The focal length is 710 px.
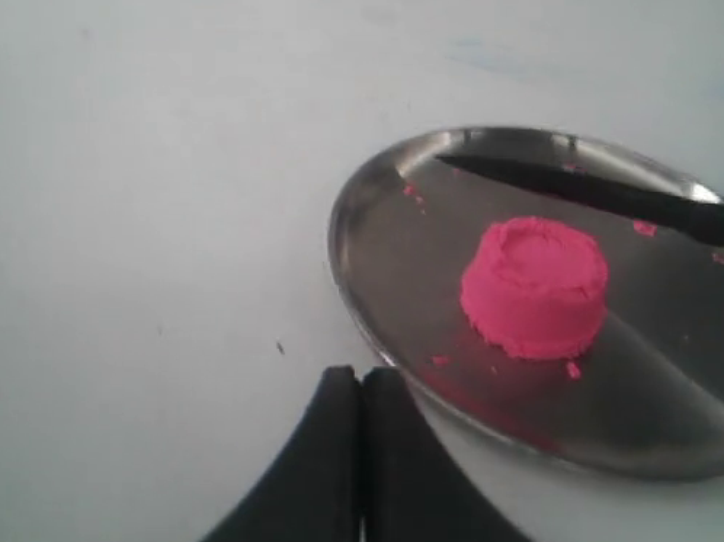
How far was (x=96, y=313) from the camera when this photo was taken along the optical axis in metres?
0.33

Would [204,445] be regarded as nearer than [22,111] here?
Yes

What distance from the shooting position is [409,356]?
0.33 meters

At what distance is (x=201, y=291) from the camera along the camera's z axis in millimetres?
348

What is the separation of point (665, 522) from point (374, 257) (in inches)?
7.07

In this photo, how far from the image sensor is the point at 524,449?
0.969 feet

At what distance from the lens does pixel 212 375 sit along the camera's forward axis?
309 mm

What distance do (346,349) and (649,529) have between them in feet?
0.46

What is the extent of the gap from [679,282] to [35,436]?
1.074 ft

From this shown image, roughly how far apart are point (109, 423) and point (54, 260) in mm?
107

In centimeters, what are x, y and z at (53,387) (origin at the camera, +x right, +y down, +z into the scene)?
(-12.6, 4.7, 29.5)

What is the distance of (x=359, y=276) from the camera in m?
0.37

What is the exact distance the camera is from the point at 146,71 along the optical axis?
0.52 m

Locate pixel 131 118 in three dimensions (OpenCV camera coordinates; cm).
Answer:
(-15.2, -10.1, 46.6)

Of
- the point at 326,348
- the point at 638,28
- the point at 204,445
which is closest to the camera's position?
the point at 204,445

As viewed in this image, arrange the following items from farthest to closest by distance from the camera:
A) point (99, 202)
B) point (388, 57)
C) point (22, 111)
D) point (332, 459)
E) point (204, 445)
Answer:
point (388, 57)
point (22, 111)
point (99, 202)
point (204, 445)
point (332, 459)

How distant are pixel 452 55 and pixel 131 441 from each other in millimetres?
440

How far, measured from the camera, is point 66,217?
379mm

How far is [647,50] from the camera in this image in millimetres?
662

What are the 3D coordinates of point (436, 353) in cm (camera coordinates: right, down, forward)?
(3.5, 3.8, 33.6)

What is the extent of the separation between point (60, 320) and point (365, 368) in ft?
0.46

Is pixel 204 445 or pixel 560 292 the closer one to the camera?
pixel 204 445
